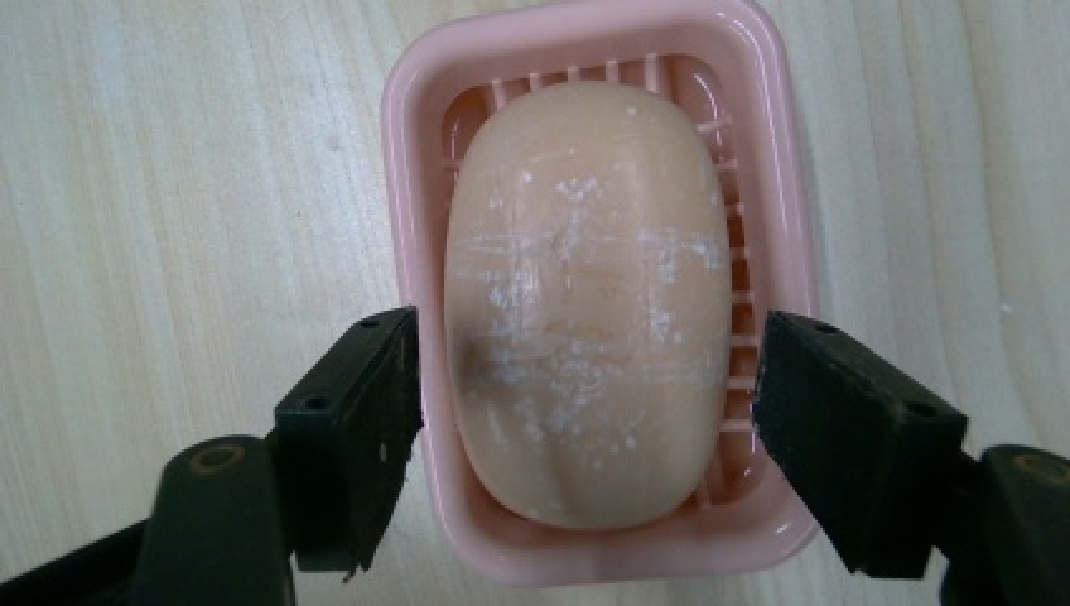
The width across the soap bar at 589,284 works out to 56 millimetres.
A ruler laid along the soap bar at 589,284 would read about 88 millimetres.
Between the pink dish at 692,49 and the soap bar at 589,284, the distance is 55 millimetres.
